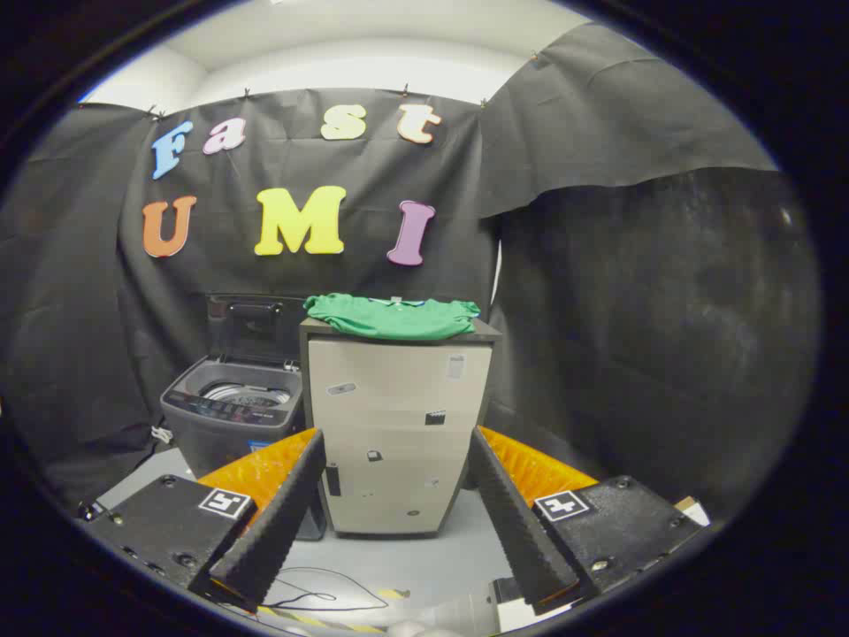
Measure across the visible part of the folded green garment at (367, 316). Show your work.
Physical size ~ 31.8 cm
Opposite edges: (307, 313), (473, 323)
Size in pixels = sqrt((473 - 307)**2 + (323 - 313)**2) = 166 px
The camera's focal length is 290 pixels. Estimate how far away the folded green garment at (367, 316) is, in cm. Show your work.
Depth = focal length * physical size / size in pixels = 290 * 31.8 / 166 = 55.6 cm
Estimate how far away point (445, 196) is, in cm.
108.5
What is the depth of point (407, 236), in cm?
111.6
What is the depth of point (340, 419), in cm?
53.5
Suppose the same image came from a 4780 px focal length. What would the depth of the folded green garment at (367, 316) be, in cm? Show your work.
Depth = focal length * physical size / size in pixels = 4780 * 31.8 / 166 = 915.7 cm
